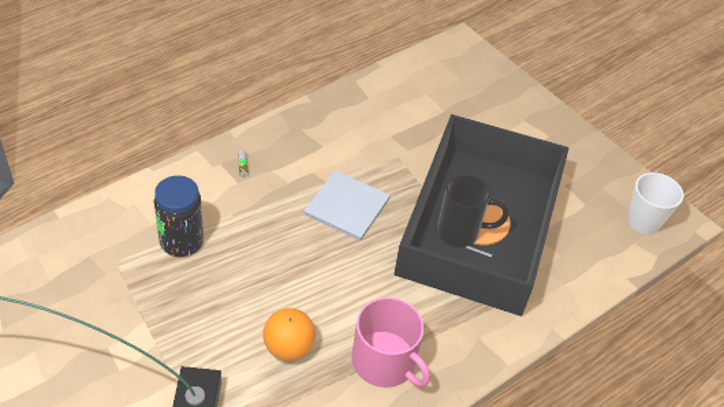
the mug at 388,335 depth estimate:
133cm
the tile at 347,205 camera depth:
148cm
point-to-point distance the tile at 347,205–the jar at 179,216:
29cm
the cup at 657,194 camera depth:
151cm
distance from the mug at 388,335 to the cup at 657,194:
52cm
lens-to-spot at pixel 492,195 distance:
152cm
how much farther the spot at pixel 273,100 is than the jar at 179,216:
162cm
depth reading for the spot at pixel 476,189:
143cm
